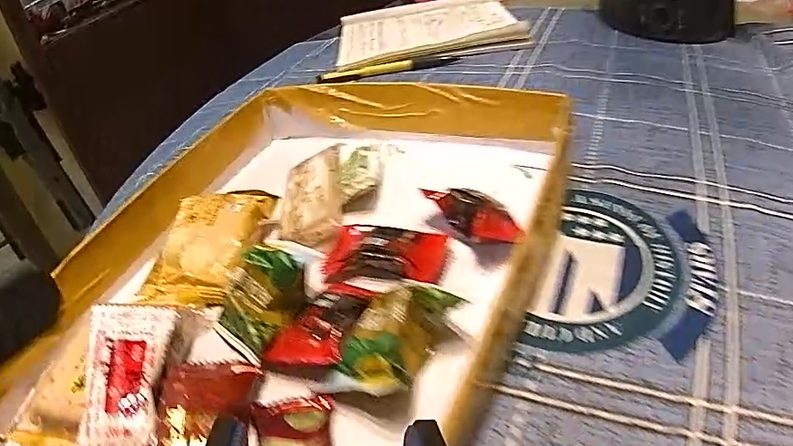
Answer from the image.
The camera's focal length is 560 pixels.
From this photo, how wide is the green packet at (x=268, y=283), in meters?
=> 0.034 meters
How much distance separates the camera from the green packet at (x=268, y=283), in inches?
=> 9.9 inches
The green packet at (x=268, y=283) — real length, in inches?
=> 1.9 inches
